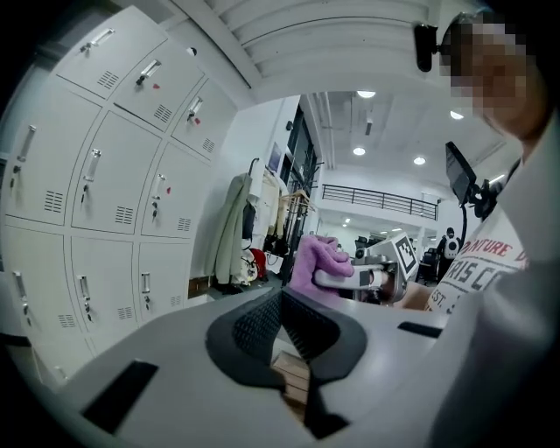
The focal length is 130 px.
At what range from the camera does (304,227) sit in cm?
533.3

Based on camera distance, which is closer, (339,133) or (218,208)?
(218,208)

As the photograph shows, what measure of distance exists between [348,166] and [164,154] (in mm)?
6972

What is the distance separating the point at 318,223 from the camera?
21.157ft

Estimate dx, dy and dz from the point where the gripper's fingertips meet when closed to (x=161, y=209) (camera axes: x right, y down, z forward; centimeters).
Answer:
(-54.3, -12.1, 36.4)

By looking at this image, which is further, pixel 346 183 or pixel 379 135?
pixel 346 183

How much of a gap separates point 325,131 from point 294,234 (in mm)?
4611

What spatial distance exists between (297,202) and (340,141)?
4960 mm

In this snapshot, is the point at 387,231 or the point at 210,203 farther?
the point at 387,231

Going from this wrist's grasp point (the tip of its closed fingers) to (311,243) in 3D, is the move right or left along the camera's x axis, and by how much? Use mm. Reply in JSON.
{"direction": "right", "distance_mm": 27}

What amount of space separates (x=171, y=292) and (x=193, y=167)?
0.685m

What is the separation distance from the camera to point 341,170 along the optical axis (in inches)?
228.80

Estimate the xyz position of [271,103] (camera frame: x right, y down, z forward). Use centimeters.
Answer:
(-13.7, -186.3, 161.2)

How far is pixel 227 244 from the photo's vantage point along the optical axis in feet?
3.566

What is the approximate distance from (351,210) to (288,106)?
497.8cm

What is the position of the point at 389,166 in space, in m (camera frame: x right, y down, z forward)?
(5.120, -2.720, 4.871)

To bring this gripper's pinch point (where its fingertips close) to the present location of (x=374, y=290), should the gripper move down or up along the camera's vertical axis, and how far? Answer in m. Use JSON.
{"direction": "down", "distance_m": 0.043}

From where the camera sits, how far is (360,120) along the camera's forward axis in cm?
332.6

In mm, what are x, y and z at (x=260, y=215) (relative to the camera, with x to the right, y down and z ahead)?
(-215, -94, 1389)

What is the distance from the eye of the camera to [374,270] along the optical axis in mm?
159

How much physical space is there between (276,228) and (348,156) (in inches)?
228.55

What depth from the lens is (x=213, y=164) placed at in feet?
2.228

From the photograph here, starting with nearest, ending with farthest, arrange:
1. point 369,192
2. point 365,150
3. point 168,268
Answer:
point 168,268 < point 365,150 < point 369,192

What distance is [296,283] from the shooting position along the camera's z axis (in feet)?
0.489

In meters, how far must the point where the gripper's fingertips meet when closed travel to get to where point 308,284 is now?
0.048

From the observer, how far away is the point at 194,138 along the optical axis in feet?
1.740

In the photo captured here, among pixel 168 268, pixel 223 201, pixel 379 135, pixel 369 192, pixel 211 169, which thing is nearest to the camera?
pixel 168 268
